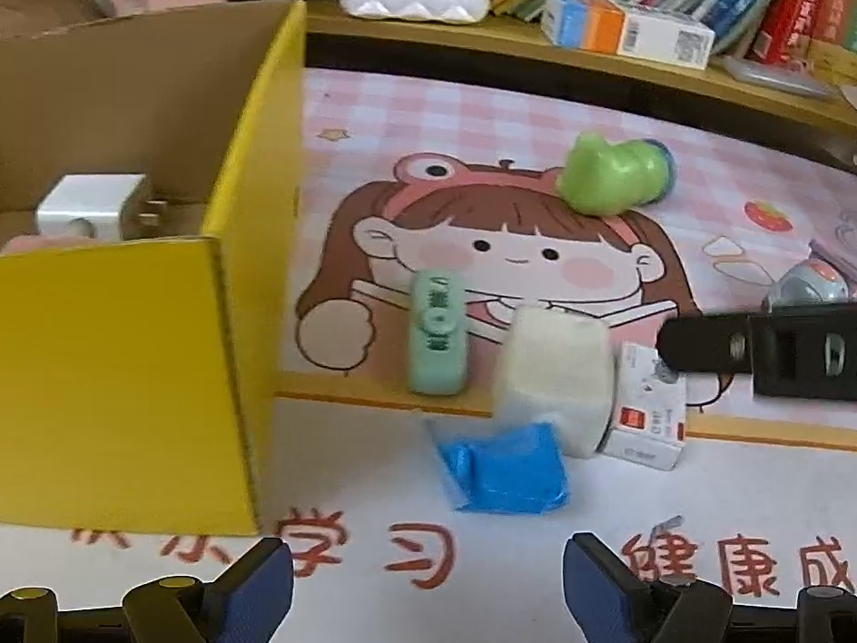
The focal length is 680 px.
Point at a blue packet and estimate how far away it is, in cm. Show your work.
Pixel: (504, 469)
Edges: (449, 484), (563, 463)
Span in the image = √((563 - 449)² + (484 - 463)²) = 116 px
True span ≈ 4.0 cm
Depth = focal length × true span / span in the image = 680 × 4.0 / 116 = 23.4 cm
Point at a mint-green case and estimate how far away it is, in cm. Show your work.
Pixel: (438, 332)
Edges: (408, 333), (467, 333)
Span in the image = 467 - 408 = 59 px
True span ≈ 2.4 cm
Depth = focal length × true span / span in the image = 680 × 2.4 / 59 = 27.7 cm
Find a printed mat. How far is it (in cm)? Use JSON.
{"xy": [749, 487], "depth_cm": 25.6}
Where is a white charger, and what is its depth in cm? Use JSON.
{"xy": [91, 207], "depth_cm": 30.0}
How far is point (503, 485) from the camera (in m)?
0.223
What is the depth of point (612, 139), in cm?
47.8
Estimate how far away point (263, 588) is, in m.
0.116
